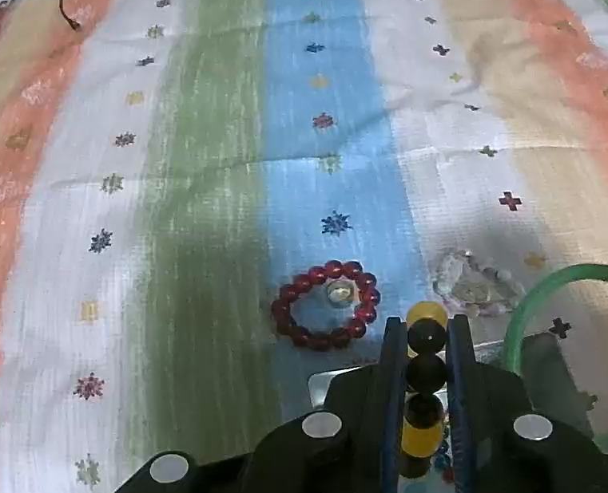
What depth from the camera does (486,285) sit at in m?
0.336

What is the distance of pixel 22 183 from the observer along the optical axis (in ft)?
1.348

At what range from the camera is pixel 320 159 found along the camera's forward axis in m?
0.409

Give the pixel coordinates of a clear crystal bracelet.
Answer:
[477,283]

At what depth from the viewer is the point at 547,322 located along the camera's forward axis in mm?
314

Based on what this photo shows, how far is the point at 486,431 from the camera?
0.076m

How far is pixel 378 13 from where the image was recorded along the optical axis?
0.542m

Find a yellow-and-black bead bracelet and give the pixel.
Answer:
[425, 367]

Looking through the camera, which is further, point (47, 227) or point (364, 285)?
point (47, 227)

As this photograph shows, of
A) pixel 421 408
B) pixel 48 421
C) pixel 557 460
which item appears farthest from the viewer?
pixel 48 421

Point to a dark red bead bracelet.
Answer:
(327, 305)

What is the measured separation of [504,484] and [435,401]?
47 millimetres

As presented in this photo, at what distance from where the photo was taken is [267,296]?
1.134ft

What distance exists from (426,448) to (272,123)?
1.223ft

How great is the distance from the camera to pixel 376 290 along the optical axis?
342 mm

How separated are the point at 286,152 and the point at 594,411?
31.8 cm

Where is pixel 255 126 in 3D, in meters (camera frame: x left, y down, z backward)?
(0.047, -0.108, -0.440)

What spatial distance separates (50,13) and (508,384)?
73.1cm

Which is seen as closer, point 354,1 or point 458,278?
point 458,278

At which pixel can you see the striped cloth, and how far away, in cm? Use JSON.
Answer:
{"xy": [177, 167], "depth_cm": 41.3}

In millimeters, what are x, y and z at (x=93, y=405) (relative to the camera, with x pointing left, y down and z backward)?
(147, 105, -298)
